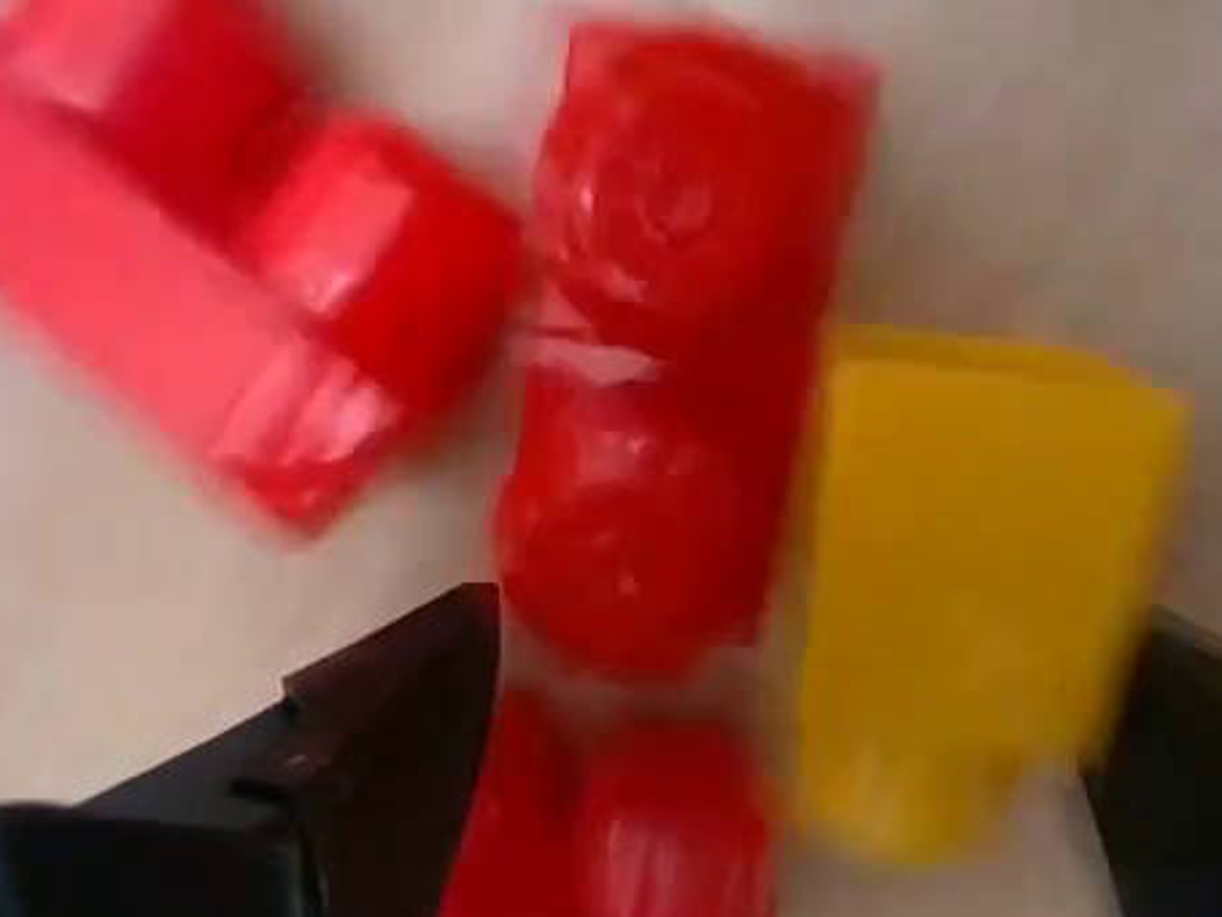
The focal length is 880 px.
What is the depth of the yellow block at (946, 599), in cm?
8.8
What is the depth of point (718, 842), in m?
0.12
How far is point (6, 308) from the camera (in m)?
0.09
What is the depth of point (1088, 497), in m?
0.08
